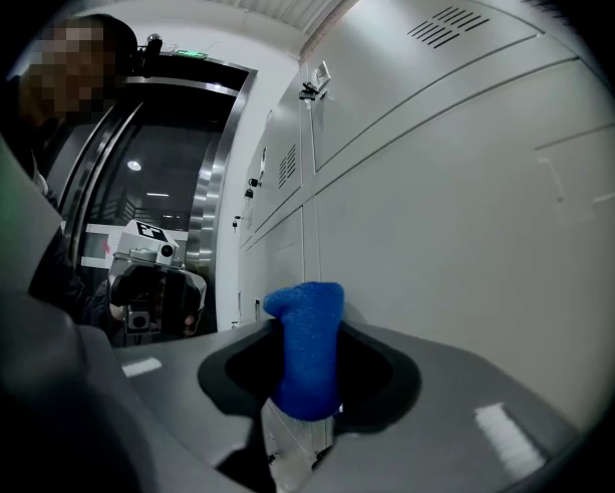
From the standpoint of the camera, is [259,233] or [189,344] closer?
[189,344]

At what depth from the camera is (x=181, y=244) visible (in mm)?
734

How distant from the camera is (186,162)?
0.809 m

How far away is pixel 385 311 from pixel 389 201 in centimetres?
7.7

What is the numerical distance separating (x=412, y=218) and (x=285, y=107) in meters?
0.452

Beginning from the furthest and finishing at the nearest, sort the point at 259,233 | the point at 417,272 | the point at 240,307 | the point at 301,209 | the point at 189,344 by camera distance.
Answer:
the point at 240,307 > the point at 259,233 > the point at 301,209 > the point at 417,272 > the point at 189,344

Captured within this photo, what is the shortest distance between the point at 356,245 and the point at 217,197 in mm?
805

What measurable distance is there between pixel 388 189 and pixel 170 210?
1.113m

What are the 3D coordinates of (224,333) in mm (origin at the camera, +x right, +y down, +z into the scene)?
(-48, 51, 75)

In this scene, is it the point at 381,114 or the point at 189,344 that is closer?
the point at 189,344

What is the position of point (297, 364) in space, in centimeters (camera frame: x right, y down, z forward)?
(-0.6, 7.6, 8.3)

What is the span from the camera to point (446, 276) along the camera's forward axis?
65 mm

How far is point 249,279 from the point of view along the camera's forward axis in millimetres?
443

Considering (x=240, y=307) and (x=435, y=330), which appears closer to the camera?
(x=435, y=330)

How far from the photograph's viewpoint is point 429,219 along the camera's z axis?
0.075 metres

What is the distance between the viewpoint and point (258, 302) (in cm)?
34.6

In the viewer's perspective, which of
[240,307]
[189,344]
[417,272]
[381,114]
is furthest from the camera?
[240,307]

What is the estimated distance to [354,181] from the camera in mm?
126

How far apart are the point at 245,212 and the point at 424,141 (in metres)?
0.627

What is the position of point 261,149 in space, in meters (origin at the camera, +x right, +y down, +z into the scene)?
(-0.170, -0.359, 0.492)

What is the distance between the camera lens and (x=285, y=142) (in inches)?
11.19

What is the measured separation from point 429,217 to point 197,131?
1.522 meters

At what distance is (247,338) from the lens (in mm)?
73
